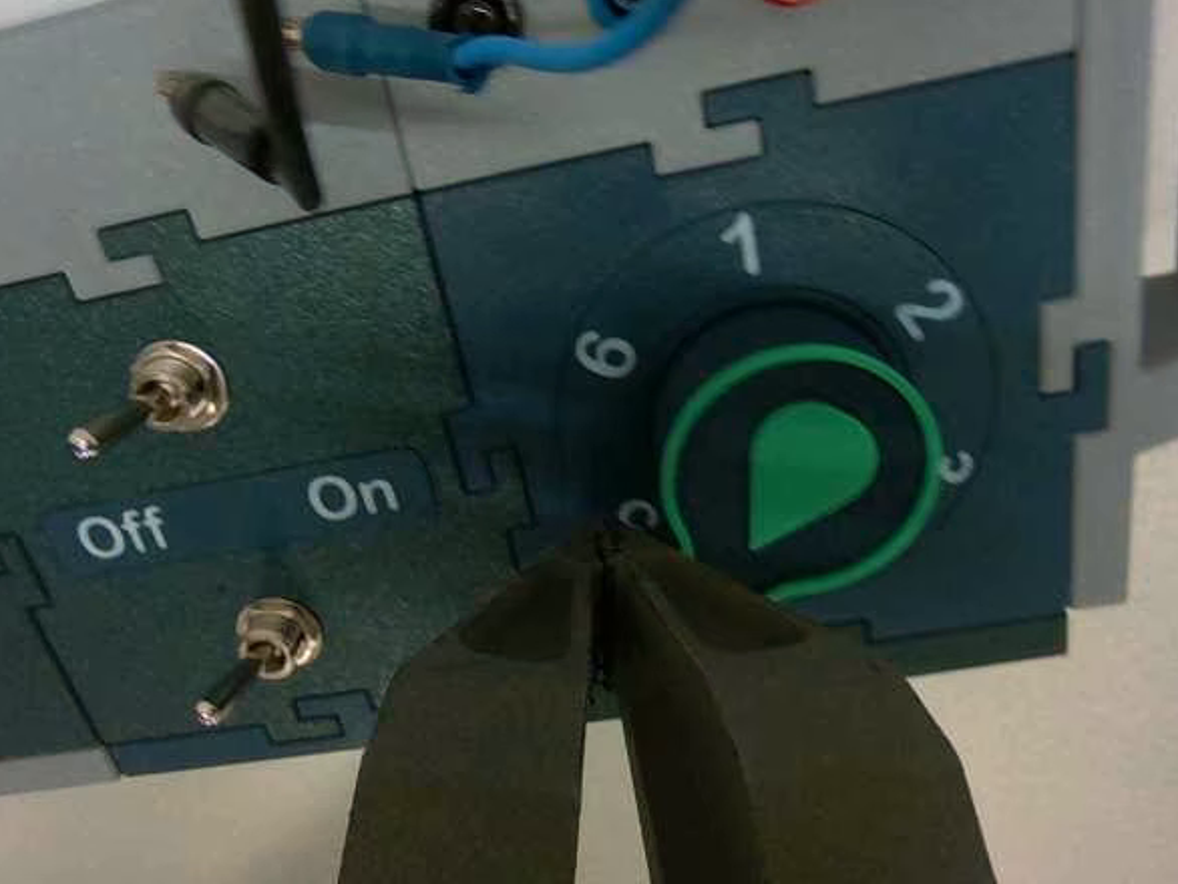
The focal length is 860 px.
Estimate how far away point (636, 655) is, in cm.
11.4
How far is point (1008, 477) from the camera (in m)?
0.146
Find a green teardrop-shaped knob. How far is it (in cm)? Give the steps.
Position in the image: (807, 479)
Edge pixels: (750, 489), (869, 429)
Apparent size = sqrt((869 - 750)^2 + (489 - 429)^2) = 133 px
True size: about 1.9 cm
Depth = focal length * true size / apparent size = 860 * 1.9 / 133 = 12.3 cm
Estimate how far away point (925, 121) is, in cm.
12.5
